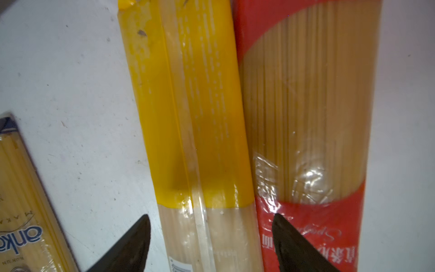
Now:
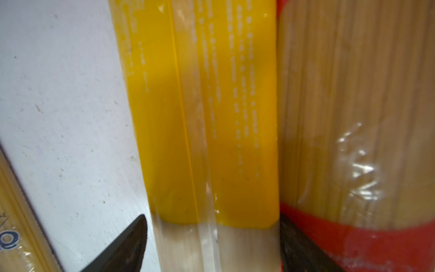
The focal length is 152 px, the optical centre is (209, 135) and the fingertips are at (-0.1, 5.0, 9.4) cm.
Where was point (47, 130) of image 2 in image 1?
[70, 141]
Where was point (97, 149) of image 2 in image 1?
[110, 155]
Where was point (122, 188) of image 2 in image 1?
[130, 187]
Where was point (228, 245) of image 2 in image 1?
[215, 223]
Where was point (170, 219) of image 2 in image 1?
[172, 205]
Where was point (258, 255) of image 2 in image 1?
[238, 229]
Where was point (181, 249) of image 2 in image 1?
[181, 229]
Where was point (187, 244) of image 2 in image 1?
[185, 224]
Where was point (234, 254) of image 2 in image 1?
[220, 230]
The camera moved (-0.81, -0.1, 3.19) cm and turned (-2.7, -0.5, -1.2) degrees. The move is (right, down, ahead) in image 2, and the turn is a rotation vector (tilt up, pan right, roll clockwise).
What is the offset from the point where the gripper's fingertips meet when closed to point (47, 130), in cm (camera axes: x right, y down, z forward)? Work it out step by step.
In image 1: (70, 141)
Lens distortion: small
With the camera's turn undone = (70, 141) rotated by (2.7, 0.5, 1.2) degrees = (72, 131)
Disparity in x = 72 - 47 = 25 px
Pixels from centre = 72 - 209 = -137 px
Depth = (focal length * move right - pixels from centre * move ahead) / disparity = (152 * (-0.81) - (-137) * 3.19) / 25 = (-123.12 - (-437.03)) / 25 = 313.91 / 25 = 12.6 cm
Right of the camera = (x - centre x) * depth / focal length = (47 - 209) * 12.6 / 152 = -13.4 cm
Down from the camera = (y - centre y) * depth / focal length = (130 - 135) * 12.6 / 152 = -0.4 cm
From the fingertips = (right, down, depth) - fingertips = (-13.4, -0.4, 12.6) - (-0.1, 5.0, 9.4) = (-13.3, -5.4, 3.2) cm
Between the fingers? no
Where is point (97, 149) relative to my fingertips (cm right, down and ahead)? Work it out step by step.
In image 1: (110, 155)
Lens distortion: small
With the camera's turn undone = (110, 155) rotated by (2.7, 0.5, 1.2) degrees = (112, 146)
Disparity in x = 112 - 97 = 15 px
Pixels from centre = 112 - 209 = -97 px
Depth = (focal length * move right - pixels from centre * move ahead) / disparity = (152 * (-0.81) - (-97) * 3.19) / 15 = (-123.12 - (-309.43)) / 15 = 186.31 / 15 = 12.4 cm
Right of the camera ≈ -9.0 cm
Down from the camera ≈ 1.0 cm
From the fingertips = (right, down, depth) - fingertips = (-9.0, 1.0, 12.4) - (-0.1, 5.0, 9.4) = (-8.9, -4.0, 3.0) cm
Between the fingers? no
